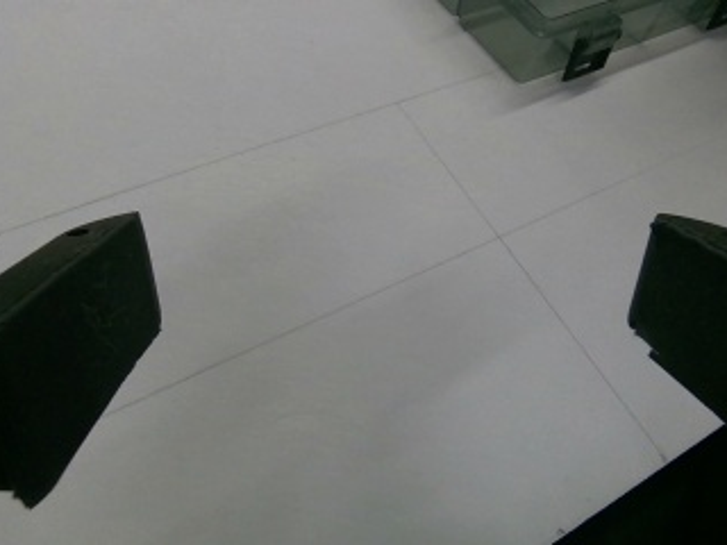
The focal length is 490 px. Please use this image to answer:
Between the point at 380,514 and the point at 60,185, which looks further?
the point at 60,185

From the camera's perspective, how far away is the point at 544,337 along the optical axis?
0.653 feet

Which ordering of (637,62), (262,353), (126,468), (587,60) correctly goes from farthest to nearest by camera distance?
1. (637,62)
2. (587,60)
3. (262,353)
4. (126,468)

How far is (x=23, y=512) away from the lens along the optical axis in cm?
15.2

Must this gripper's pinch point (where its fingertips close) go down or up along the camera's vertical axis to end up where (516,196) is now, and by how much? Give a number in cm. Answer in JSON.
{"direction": "up", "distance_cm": 3.1}

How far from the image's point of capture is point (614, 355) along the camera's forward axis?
0.650ft

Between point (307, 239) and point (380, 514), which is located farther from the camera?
point (307, 239)

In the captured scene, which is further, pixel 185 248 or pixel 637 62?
pixel 637 62

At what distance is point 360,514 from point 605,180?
0.629 ft

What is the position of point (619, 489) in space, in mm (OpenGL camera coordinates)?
(90, -76, -173)

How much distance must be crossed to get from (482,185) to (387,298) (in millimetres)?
78

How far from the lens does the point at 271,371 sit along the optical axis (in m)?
0.182

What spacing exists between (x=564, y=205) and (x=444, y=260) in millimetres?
69

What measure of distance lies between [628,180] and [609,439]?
131 millimetres

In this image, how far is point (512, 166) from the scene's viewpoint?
0.794ft

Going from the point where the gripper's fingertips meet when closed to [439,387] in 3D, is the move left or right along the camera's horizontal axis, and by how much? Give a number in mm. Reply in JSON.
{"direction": "right", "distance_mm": 25}

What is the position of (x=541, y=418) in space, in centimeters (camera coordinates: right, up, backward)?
(6.6, -5.4, -18.3)

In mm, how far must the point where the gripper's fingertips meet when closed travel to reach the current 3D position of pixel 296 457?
94

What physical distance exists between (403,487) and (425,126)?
17.1cm

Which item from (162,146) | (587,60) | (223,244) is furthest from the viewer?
(587,60)

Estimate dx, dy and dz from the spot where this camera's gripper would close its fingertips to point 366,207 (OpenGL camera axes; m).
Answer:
(-0.002, 0.025, -0.115)

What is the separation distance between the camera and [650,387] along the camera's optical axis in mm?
193

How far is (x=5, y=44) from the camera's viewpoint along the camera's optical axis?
252mm

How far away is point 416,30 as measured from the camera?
28.7cm

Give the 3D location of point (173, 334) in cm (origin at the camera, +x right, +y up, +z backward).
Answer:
(-7.1, -2.4, -18.5)

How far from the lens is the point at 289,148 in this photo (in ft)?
0.771
